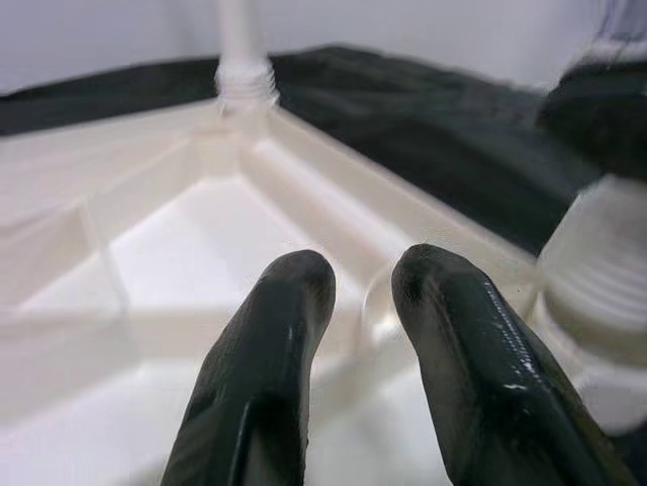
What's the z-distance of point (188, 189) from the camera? 28.9 centimeters
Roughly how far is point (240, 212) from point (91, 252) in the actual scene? 8.9 centimeters
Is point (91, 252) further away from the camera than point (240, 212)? No
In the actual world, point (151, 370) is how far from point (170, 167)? 16.8 centimeters
